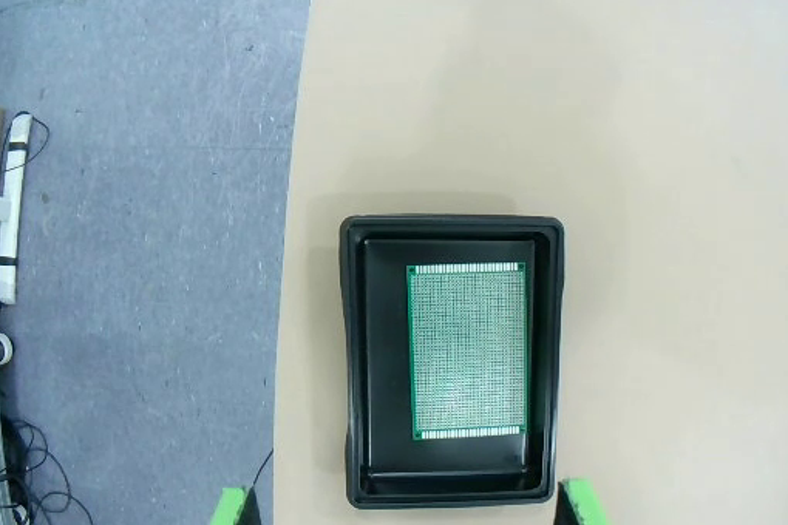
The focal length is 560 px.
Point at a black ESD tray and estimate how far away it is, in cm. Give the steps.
Location: (396, 470)
Endpoints: (451, 216), (451, 505)
Apparent size = 505 - 216 = 289 px
Actual size ≈ 18.7 cm
Depth = focal length · actual size / apparent size = 560 · 18.7 / 289 = 36.2 cm
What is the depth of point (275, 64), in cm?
115.4
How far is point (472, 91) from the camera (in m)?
0.351
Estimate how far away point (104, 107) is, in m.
1.150
